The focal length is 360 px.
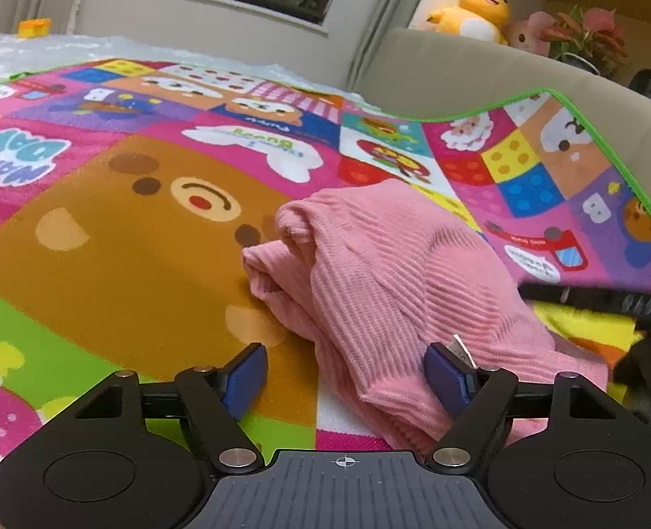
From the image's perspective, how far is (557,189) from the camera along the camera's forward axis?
0.477 metres

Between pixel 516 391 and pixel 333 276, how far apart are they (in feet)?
0.251

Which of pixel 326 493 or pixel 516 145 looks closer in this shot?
pixel 326 493

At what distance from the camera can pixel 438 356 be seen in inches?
4.68

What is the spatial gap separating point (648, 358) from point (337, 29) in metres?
2.172

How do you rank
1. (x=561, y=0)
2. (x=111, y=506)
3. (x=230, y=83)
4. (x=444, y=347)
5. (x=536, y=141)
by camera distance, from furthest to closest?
1. (x=561, y=0)
2. (x=230, y=83)
3. (x=536, y=141)
4. (x=444, y=347)
5. (x=111, y=506)

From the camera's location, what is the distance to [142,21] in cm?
149.8

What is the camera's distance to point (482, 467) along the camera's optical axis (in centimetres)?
5.8

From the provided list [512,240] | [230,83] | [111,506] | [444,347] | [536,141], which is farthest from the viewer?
[230,83]

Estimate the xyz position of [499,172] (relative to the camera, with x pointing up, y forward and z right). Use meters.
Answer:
(0.166, 0.575, 0.308)

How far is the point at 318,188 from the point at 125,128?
194 mm

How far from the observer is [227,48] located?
5.673 feet

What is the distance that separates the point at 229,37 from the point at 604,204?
200.1cm

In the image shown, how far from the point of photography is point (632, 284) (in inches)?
13.20

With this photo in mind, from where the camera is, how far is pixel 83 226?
0.167 metres

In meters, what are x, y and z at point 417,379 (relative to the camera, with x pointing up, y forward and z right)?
(-0.043, 0.127, 0.034)

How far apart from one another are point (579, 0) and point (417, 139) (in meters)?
1.152

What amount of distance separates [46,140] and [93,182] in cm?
11.7

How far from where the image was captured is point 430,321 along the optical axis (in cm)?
13.7

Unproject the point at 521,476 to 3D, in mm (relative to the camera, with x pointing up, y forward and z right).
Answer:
(-39, 50, 35)

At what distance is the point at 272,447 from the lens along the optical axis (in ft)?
0.408

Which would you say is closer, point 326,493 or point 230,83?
point 326,493
